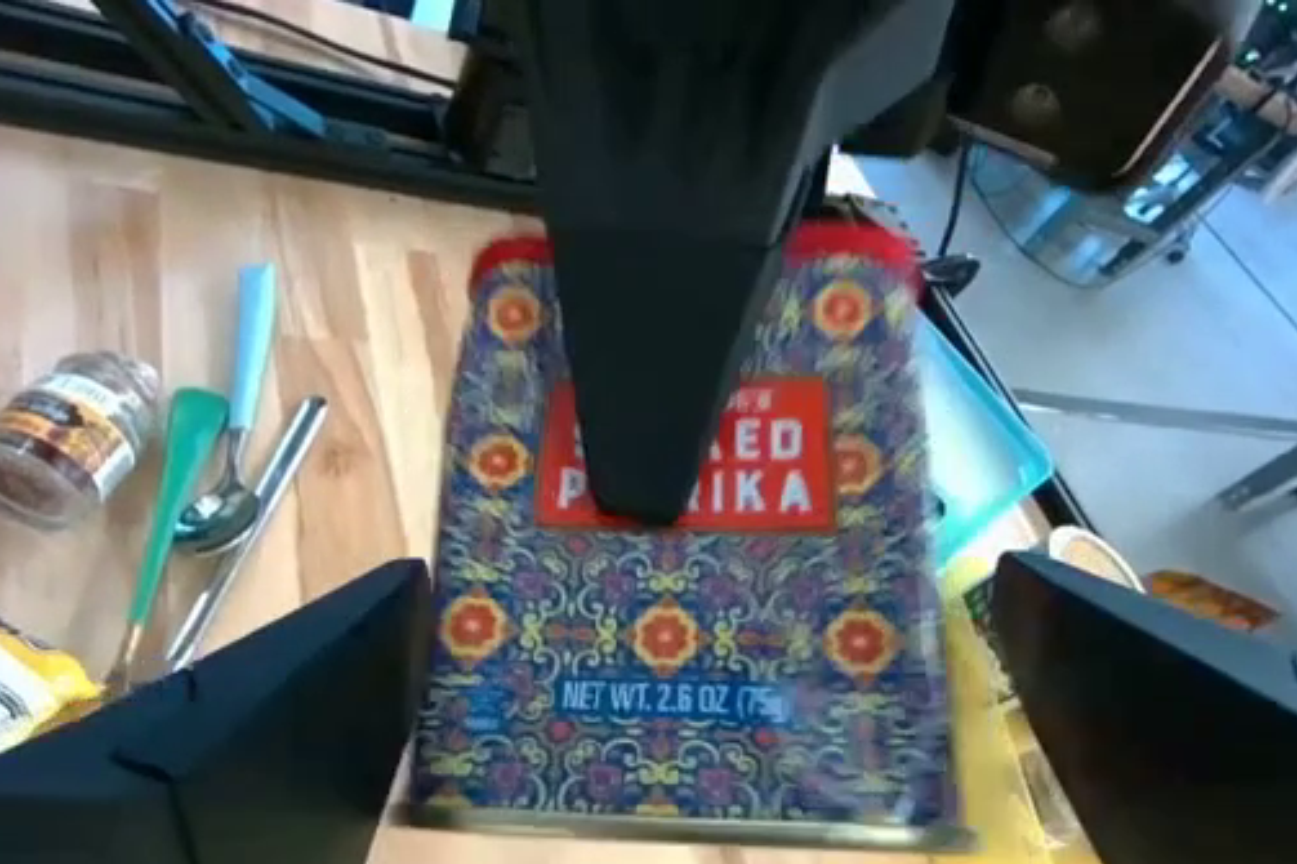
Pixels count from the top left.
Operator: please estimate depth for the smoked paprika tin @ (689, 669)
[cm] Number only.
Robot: 9.6
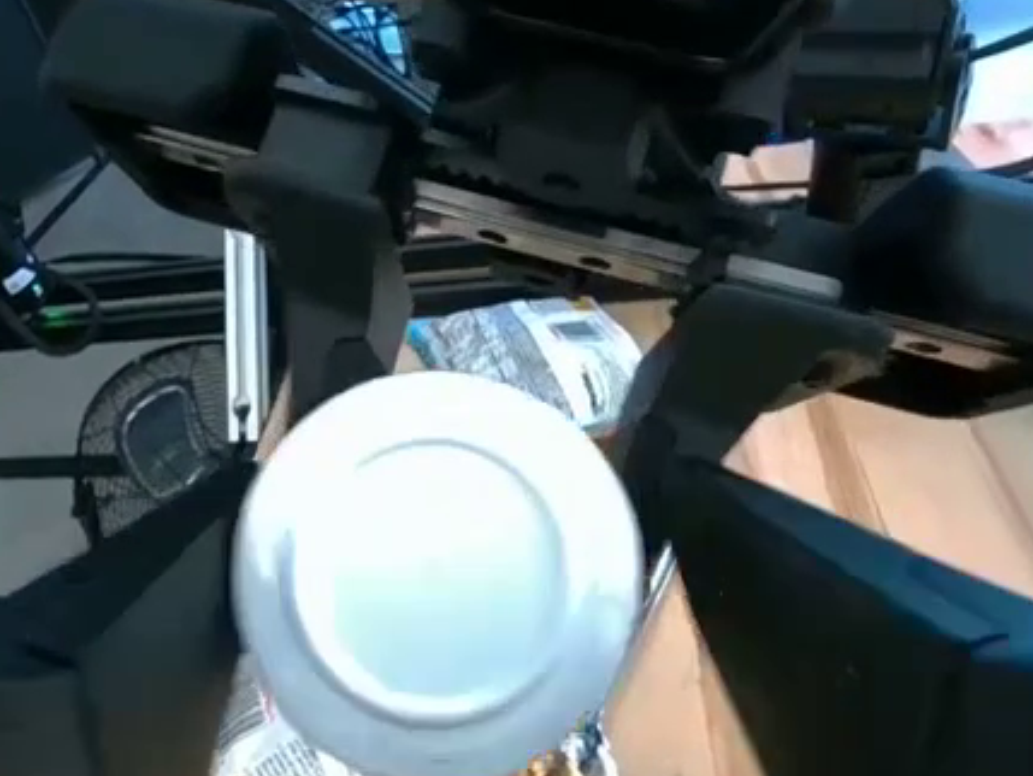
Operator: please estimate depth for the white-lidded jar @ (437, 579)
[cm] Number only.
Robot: 8.4
